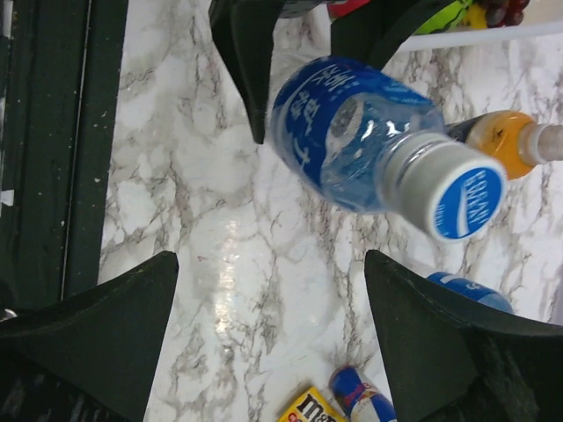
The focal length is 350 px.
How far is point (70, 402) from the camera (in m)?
0.08
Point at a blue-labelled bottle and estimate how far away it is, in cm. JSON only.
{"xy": [366, 141], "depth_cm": 12.7}
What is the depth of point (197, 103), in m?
0.39
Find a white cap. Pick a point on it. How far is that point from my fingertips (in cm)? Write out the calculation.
Where the fingertips would meet: at (269, 258), depth ≈ 14.9 cm
White cap: at (446, 186), depth ≈ 9.9 cm
Forward = object depth − fingertip depth = 9.9 − 14.9 = -5.0 cm
Right of the fingertips ≈ 5.3 cm
Down from the fingertips ≈ -2.7 cm
Straight-line distance = √(forward² + right² + down²) = √((-5.0)² + 5.3² + (-2.7)²) = 7.8 cm
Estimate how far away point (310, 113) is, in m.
0.15
